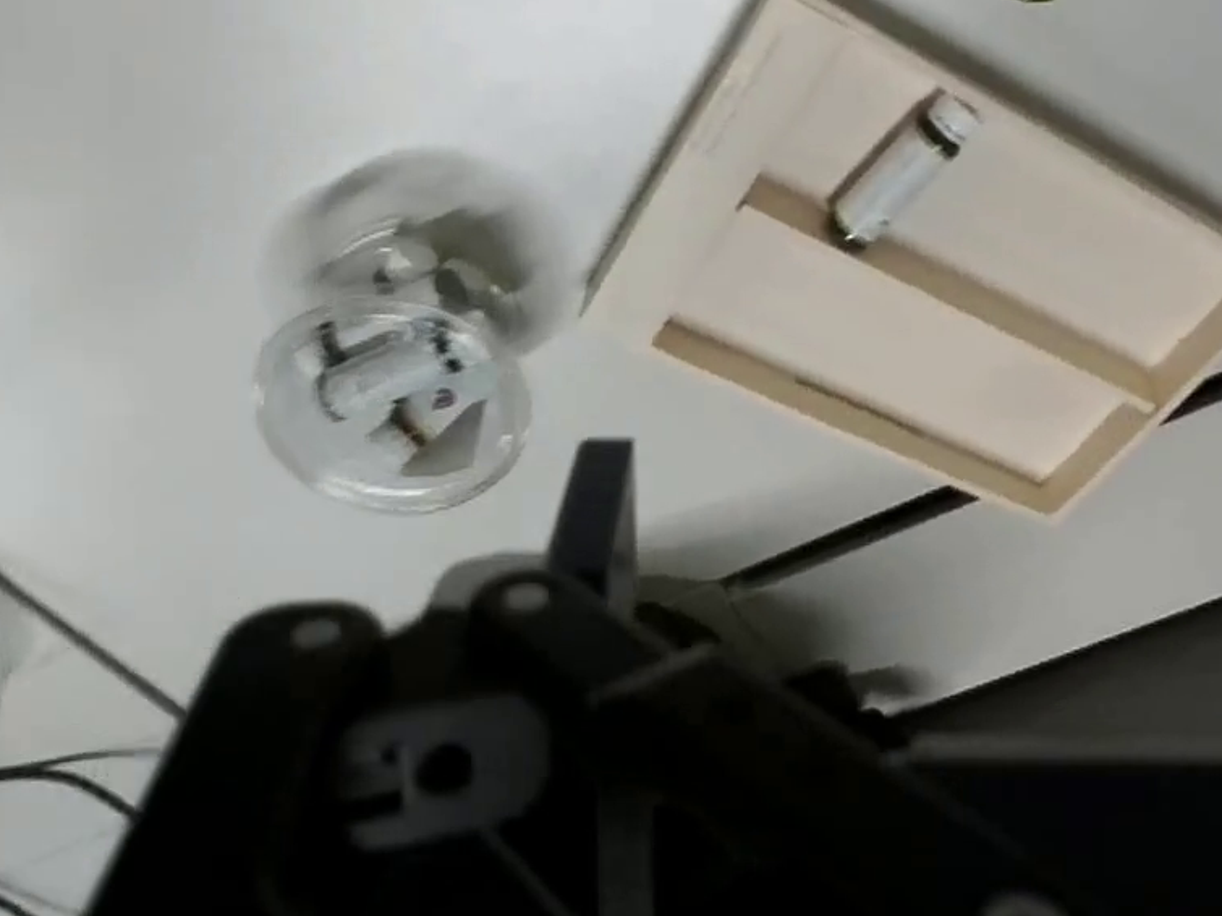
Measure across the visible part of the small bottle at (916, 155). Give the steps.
Physical span ≈ 8.0 cm
Opposite edges: (837, 238), (966, 105)
Span in the image = √((966 − 837)² + (238 − 105)²) = 185 px
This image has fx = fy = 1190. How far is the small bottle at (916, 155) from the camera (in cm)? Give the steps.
Distance = focal length × physical span ÷ span in the image = 1190 × 8.0 ÷ 185 = 51.5 cm
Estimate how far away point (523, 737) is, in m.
0.114
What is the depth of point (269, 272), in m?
0.557
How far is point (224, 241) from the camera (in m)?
0.546
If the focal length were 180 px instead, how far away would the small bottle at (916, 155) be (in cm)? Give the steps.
Distance = focal length × physical span ÷ span in the image = 180 × 8.0 ÷ 185 = 7.8 cm
